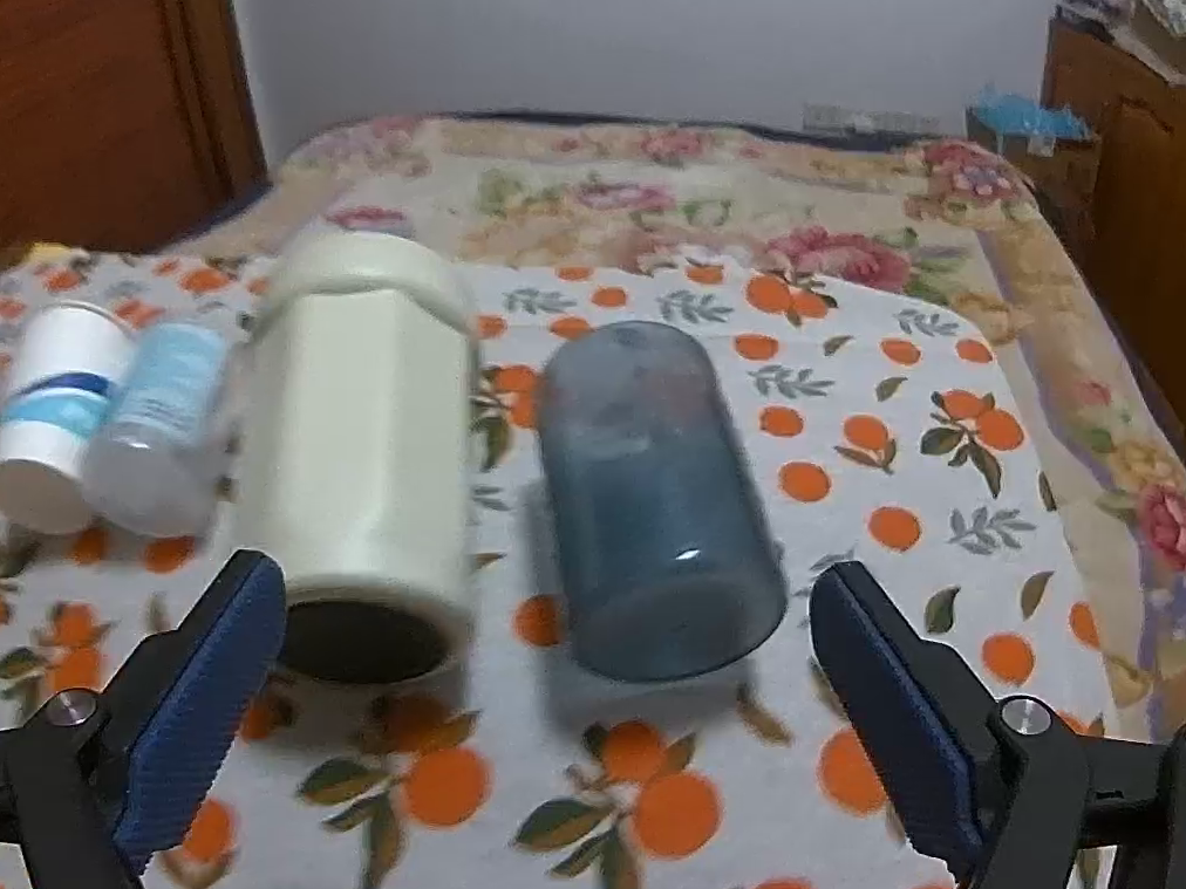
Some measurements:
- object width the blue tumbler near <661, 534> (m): 0.06
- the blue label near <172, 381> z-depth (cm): 25
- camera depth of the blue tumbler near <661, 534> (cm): 18
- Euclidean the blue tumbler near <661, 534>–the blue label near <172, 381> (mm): 192
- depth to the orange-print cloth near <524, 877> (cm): 16
